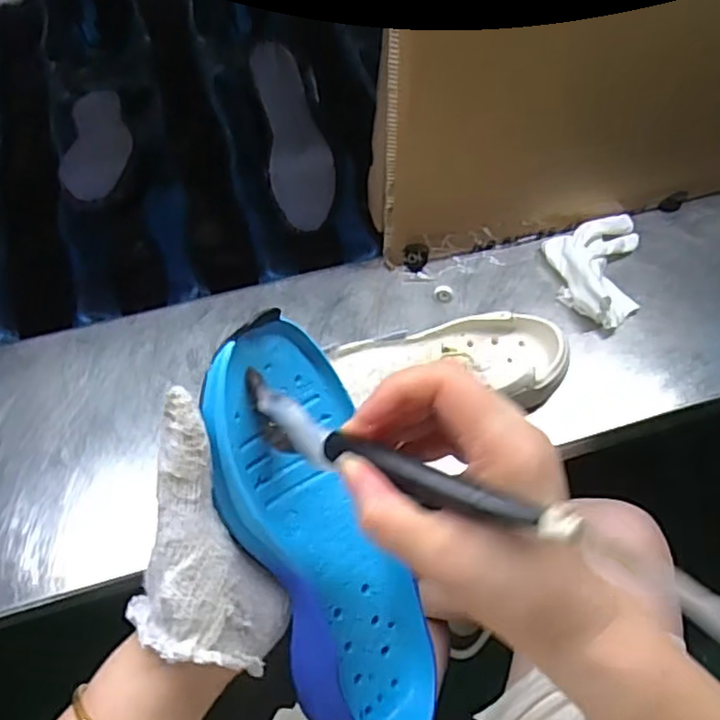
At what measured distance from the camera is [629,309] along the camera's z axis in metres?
0.628

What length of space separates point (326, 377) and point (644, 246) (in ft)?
1.525

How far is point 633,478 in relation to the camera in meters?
1.206

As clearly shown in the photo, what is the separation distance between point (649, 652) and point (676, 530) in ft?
3.428

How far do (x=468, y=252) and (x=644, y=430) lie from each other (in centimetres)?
23.9

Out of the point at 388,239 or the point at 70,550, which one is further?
the point at 388,239

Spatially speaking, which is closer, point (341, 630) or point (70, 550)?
point (341, 630)

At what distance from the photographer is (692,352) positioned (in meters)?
0.618

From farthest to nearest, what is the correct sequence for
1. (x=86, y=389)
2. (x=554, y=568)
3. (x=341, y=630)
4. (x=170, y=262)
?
(x=170, y=262) → (x=86, y=389) → (x=341, y=630) → (x=554, y=568)

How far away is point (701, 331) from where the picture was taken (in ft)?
2.066

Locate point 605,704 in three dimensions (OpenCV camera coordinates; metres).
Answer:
(0.092, 0.130, 0.248)

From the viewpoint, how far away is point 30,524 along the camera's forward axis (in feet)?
1.711

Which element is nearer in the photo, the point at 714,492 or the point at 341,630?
the point at 341,630

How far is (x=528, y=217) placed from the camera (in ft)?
2.145

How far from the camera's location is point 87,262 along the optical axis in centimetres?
68.5

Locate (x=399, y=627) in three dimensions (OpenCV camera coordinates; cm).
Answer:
(2.3, 15.2, 37.3)

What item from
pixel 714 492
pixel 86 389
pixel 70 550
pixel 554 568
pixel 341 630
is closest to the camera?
pixel 554 568

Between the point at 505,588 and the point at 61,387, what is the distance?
464 mm

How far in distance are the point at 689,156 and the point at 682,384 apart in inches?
9.47

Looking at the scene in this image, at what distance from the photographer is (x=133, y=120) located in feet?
2.657

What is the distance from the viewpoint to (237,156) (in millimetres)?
779

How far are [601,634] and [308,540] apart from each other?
14.9 centimetres

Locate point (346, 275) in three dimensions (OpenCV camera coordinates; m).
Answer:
(-0.013, -0.084, 0.654)
